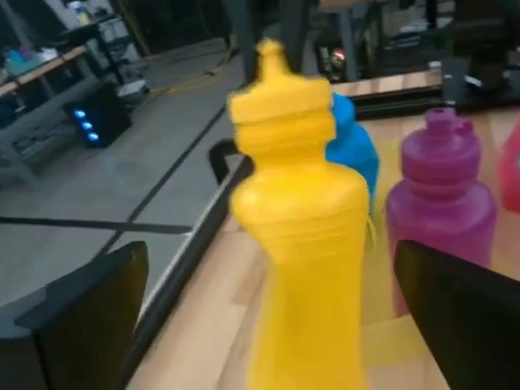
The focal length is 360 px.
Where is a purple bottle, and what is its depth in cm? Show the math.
Pixel: (439, 206)
Endpoints: (400, 181), (488, 189)
Apparent size = sqrt((488 - 400)^2 + (189 - 181)^2) = 88 px
Actual size: about 6.1 cm
Depth = focal length * actual size / apparent size = 360 * 6.1 / 88 = 25.0 cm
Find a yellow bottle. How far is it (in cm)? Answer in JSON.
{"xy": [300, 201], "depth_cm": 15.2}
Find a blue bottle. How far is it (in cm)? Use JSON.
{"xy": [351, 151], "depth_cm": 36.1}
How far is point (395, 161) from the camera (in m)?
0.527
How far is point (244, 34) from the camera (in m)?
0.158
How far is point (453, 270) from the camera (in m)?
0.083
